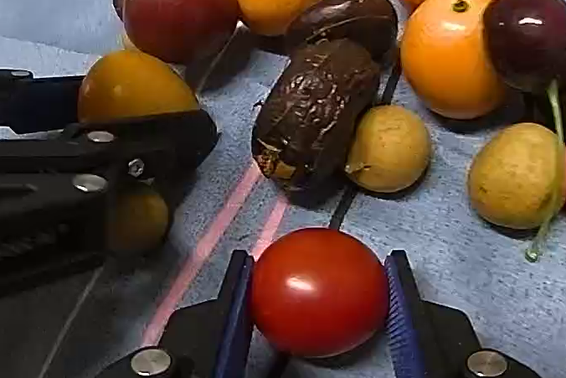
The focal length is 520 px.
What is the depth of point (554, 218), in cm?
13.1
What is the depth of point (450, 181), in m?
0.146
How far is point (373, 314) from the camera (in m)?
0.105
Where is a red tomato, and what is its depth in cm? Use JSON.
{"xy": [319, 285], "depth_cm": 10.3}
